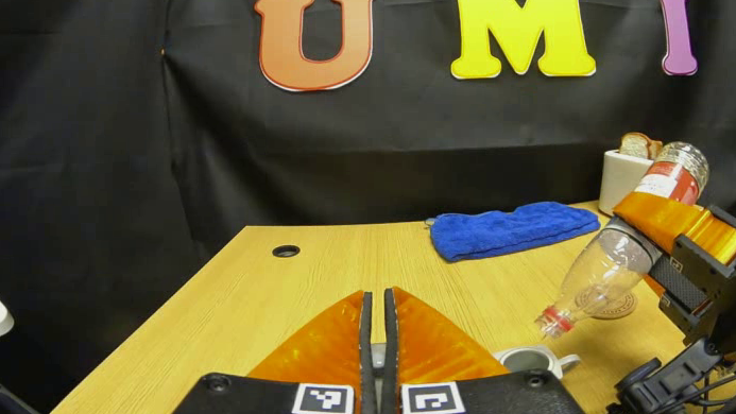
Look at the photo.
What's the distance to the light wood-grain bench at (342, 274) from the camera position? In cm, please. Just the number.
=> 54.3
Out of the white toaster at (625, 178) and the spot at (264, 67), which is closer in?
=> white toaster at (625, 178)
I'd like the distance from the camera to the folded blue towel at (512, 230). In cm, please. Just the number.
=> 57.6
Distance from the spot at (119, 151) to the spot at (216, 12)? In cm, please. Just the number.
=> 46.5
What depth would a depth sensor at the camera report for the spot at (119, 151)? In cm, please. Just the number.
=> 62.1
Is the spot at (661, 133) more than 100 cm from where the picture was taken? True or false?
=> false
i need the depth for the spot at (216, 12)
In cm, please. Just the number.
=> 66.9
